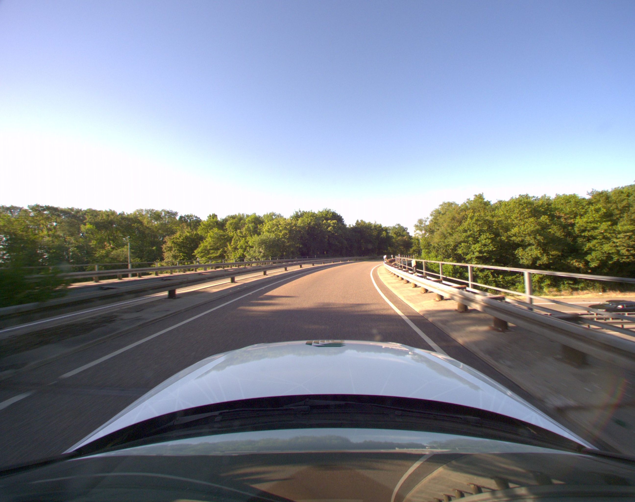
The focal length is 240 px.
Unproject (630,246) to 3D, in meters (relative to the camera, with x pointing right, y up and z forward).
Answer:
(44.52, 0.49, 34.31)

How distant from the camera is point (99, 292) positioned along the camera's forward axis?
482 cm

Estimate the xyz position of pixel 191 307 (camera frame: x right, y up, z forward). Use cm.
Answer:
(-352, -155, 642)

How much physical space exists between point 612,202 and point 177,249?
8134 cm

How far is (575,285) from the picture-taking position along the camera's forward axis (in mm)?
37448

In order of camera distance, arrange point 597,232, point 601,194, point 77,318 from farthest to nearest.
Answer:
1. point 601,194
2. point 597,232
3. point 77,318

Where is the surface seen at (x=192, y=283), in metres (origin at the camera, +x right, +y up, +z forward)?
(-4.29, -1.10, 7.89)

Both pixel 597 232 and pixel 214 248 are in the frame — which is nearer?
pixel 597 232

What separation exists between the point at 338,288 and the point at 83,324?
7920 mm

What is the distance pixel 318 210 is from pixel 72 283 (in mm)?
63422

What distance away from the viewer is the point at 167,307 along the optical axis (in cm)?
629

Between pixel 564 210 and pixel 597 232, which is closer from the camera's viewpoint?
pixel 597 232

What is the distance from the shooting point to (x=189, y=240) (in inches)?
2212

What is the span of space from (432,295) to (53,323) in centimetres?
973

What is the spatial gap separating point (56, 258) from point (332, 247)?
56.4 meters

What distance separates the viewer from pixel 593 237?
1439 inches

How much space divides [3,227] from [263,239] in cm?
8667

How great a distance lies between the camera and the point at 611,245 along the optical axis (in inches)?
1375

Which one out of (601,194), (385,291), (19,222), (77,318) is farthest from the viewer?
(19,222)

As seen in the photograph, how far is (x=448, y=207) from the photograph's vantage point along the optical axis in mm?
52832

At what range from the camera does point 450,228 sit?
140 feet

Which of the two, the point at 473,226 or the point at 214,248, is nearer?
the point at 473,226

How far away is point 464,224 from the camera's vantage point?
4438cm
